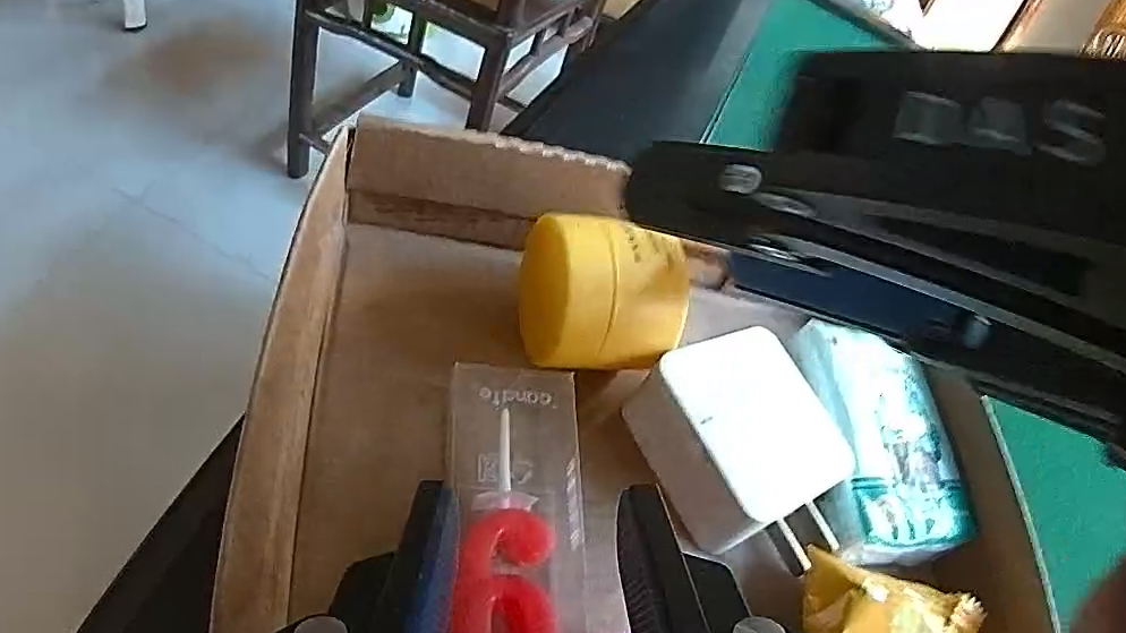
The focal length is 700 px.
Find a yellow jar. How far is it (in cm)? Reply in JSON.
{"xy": [607, 304], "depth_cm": 16.2}
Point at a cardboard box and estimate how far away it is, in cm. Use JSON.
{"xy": [273, 462], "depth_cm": 12.5}
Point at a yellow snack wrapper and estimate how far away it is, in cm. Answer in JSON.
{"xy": [885, 621], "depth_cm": 13.9}
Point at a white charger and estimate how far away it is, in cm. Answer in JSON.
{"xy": [738, 439], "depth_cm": 16.1}
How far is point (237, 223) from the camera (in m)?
1.193
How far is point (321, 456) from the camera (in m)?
0.151
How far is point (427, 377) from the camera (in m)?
0.170
